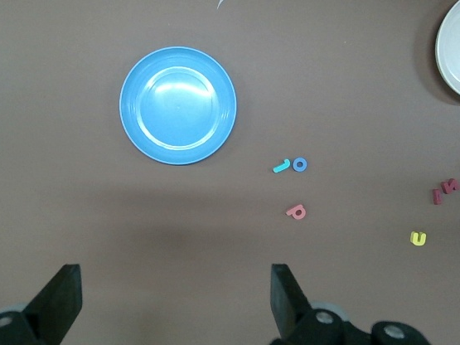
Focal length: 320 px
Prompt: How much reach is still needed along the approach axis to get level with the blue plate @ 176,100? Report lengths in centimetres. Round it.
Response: 41 centimetres

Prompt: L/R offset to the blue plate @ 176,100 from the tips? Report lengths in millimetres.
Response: left: 26 millimetres

